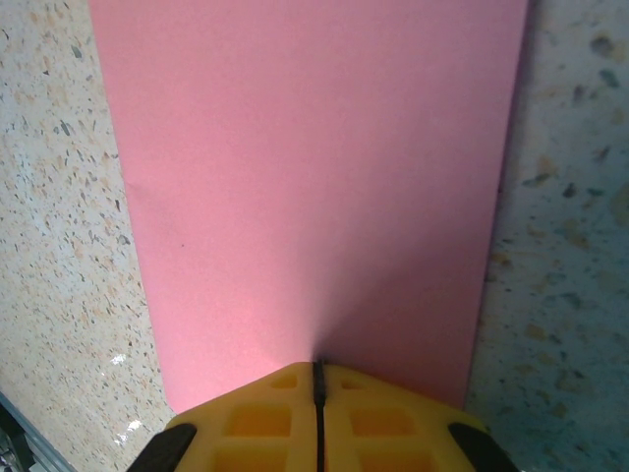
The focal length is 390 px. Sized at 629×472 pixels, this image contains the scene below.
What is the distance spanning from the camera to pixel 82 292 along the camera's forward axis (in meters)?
0.156

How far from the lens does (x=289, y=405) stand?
69mm

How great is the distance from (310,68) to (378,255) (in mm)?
35

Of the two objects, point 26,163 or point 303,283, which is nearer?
point 303,283

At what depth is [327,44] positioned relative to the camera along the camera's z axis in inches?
2.47

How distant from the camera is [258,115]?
0.248 feet

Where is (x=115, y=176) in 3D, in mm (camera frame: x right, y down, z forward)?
(-59, -19, 112)

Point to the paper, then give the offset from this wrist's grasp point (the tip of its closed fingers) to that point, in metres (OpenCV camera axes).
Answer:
(314, 177), offset (-0.002, -0.046, -0.020)

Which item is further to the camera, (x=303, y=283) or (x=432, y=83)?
(x=303, y=283)

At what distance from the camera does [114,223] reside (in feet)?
0.399

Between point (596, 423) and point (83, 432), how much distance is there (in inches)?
10.37

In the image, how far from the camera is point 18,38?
115 millimetres

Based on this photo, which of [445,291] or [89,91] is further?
[89,91]

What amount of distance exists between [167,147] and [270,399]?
0.064 metres

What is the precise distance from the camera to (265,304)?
0.309ft

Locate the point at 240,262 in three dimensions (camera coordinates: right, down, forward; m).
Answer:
(-0.018, 0.005, 0.094)

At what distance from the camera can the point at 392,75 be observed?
0.059 meters

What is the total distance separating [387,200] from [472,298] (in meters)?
0.022
